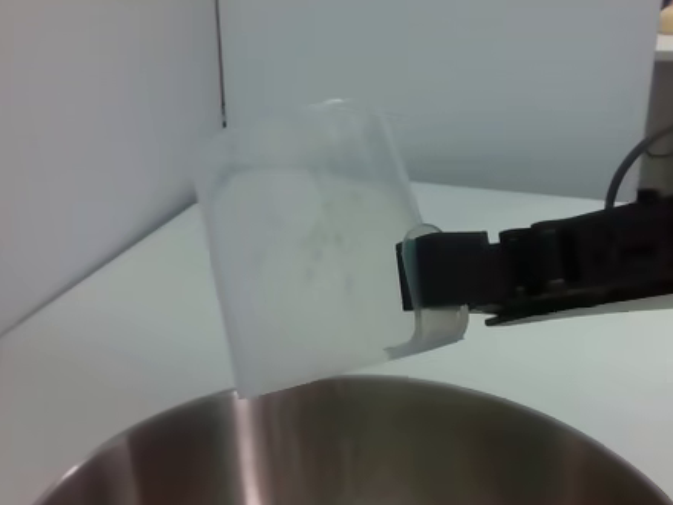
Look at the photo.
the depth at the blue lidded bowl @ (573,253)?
Blue lidded bowl not visible.

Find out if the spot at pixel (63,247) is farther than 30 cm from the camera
Yes.

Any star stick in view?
No.

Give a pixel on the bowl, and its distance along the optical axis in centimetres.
(326,491), 38.3 cm

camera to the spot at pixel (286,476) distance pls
38.1 cm.

